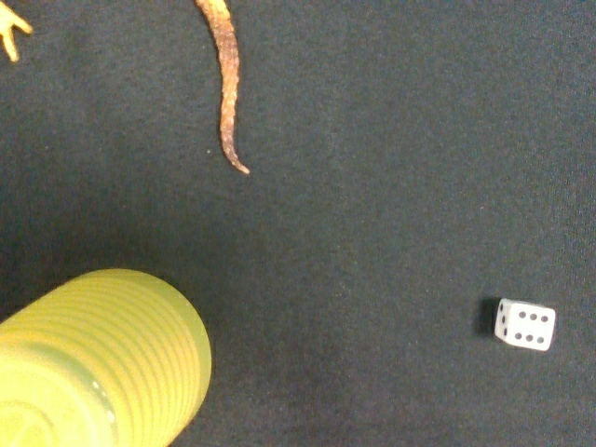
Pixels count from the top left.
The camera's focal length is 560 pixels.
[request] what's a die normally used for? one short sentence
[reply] It's rolled to get a random number in games.
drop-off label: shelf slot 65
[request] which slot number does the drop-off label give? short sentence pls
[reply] The label says shelf slot 65.
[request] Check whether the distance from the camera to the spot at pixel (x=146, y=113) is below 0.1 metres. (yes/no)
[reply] No
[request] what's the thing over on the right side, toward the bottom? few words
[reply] a white die
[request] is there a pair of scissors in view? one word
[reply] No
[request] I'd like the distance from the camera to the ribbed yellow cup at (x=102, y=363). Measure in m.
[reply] Around 0.157 metres
